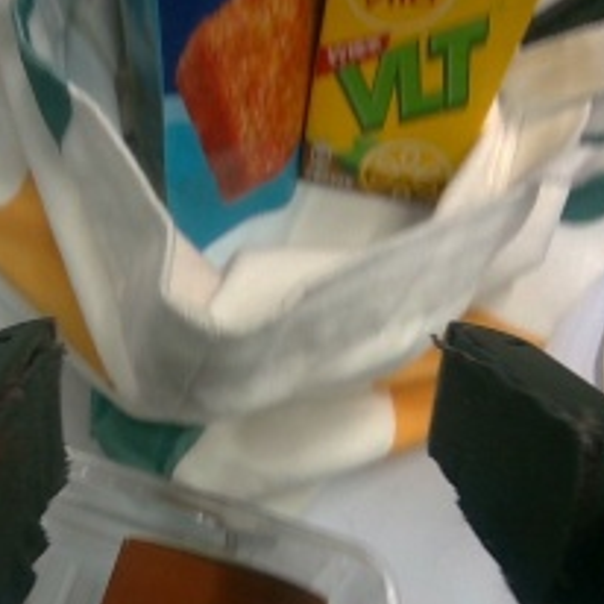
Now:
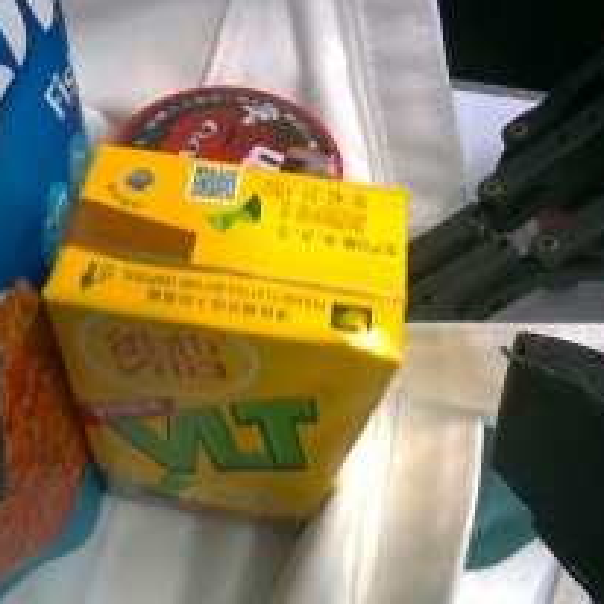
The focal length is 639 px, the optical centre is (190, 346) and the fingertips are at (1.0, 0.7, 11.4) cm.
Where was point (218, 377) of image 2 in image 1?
[428, 2]
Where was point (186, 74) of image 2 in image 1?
out of view
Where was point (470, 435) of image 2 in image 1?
[579, 114]
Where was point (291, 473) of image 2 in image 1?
[455, 113]
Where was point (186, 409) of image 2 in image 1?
[395, 45]
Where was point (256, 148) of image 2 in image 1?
out of view
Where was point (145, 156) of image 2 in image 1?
out of view
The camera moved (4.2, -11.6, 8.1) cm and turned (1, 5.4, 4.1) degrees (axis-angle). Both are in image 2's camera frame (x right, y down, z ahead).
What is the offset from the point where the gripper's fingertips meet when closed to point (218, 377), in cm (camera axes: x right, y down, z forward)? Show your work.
Same point in image 1: (428, 2)
Lens distortion: small
Corrected for the turn = (428, 2) rotated by (-1, -5.4, -4.1) degrees = (336, 12)
Disparity in y = 12 - 377 = -365 px
Pixels from centre = 12 - 346 = -334 px
Depth = (focal length * move down - pixels from centre * move ahead) / disparity = (639 * (-11.6) - (-334) * 8.1) / (-365) = (-7412.4 - (-2705.4)) / (-365) = -4707 / (-365) = 12.9 cm
Right of the camera = (x - centre x) * depth / focal length = (218 - 190) * 12.9 / 639 = 0.6 cm
Down from the camera = (y - centre y) * depth / focal length = (377 - 346) * 12.9 / 639 = 0.6 cm
From the fingertips = (right, down, depth) - fingertips = (0.6, 0.6, 12.9) - (1.0, 0.7, 11.4) = (-0.4, -0.1, 1.5) cm
Would the fingertips close on that exact spot? no
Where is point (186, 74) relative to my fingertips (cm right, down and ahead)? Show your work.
Same point in image 1: out of view, so can't triangulate
Depth by eye ≈ 22.0 cm
Right of the camera = (x - centre x) * depth / focal length = (186 - 190) * 22.0 / 639 = -0.1 cm
Down from the camera = (y - centre y) * depth / focal length = (74 - 346) * 22.0 / 639 = -9.4 cm
From the fingertips = (right, down, depth) - fingertips = (-0.1, -9.4, 22.0) - (1.0, 0.7, 11.4) = (-1.1, -10.1, 10.6) cm
Would the fingertips close on that exact spot? no
